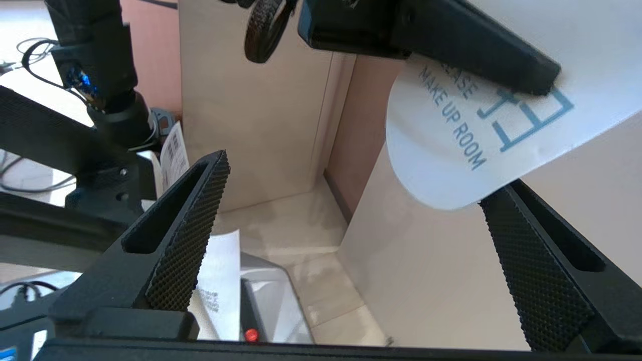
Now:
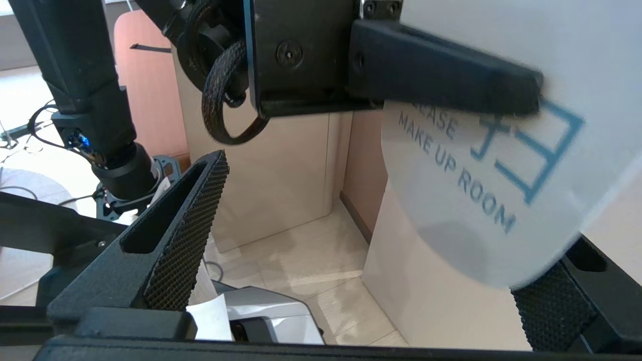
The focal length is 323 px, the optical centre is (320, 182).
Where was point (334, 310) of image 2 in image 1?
[309, 281]
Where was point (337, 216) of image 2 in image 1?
[318, 193]
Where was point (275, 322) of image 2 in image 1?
[255, 286]
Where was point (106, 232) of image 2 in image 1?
[129, 161]
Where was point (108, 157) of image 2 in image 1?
[107, 100]
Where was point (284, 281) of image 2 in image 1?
[262, 250]
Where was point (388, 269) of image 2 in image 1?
[366, 246]
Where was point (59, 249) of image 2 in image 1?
[82, 172]
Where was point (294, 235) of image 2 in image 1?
[275, 207]
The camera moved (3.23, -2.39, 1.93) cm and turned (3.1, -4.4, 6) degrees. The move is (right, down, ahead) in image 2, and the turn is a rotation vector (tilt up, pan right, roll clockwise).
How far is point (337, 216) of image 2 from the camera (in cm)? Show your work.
Match in image 1: (318, 193)
Lens distortion: small
With the camera's turn undone = (318, 193) rotated by (-3.1, 4.4, -6) degrees = (345, 209)
Shift in x = 345 − 337 = 8 px, too small to triangulate
Depth by eye ≈ 115.6 cm
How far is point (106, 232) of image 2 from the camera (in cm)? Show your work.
Match in image 1: (129, 161)
Lens distortion: small
With the camera's turn undone = (129, 161) rotated by (-3.1, 4.4, -6) degrees = (161, 197)
Shift in x = 161 − 106 = 55 px
Pixels from centre = 161 − 320 = -159 px
Depth = (focal length × move right − pixels from centre × move ahead) ÷ shift = (323 × 3.23 − (-159) × 1.93) ÷ 55 = (1043.29 − (-306.87)) ÷ 55 = 1350.16 ÷ 55 = 24.5 cm
